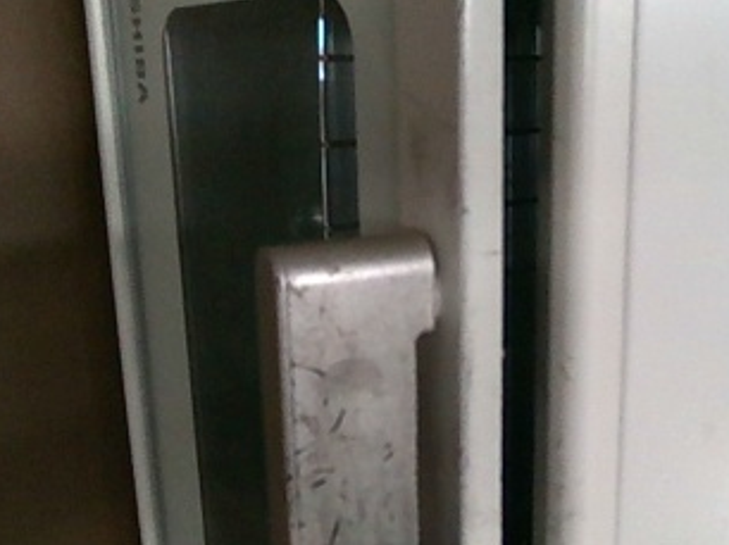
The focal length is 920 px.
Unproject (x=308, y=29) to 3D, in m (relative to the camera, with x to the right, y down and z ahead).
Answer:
(-0.010, -0.047, 0.183)

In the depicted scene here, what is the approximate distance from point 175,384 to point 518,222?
0.497ft

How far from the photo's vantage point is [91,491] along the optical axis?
32.3 cm

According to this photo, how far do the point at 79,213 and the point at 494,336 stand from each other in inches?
7.80

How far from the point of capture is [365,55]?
163mm

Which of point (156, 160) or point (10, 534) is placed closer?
point (156, 160)

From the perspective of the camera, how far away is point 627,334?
0.504 ft

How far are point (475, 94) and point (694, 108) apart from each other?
0.04 meters

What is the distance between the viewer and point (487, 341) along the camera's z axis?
144 mm

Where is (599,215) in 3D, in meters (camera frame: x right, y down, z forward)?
(0.038, -0.009, 0.145)

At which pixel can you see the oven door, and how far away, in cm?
(187, 329), 26.0 cm

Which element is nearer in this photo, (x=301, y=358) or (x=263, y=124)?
(x=301, y=358)

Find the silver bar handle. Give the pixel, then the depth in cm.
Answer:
[346, 422], 13.9 cm

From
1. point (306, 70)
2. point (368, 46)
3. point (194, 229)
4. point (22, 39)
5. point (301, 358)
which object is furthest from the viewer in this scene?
point (22, 39)

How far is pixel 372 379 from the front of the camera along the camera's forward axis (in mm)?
140

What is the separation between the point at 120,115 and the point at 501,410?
165 millimetres

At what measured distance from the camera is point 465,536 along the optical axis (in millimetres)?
147

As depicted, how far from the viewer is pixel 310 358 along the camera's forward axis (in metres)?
0.13

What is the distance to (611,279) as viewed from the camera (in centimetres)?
14.9
